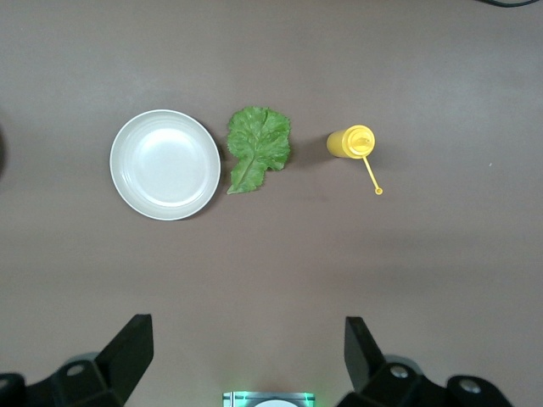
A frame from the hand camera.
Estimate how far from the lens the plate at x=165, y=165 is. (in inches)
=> 24.0 in
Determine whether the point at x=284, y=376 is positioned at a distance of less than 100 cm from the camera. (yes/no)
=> yes
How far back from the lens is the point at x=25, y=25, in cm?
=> 57.3 cm
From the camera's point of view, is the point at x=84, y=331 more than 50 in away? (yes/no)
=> no
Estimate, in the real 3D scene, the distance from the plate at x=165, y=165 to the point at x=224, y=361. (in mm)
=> 418 mm
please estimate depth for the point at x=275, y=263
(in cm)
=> 64.5 cm
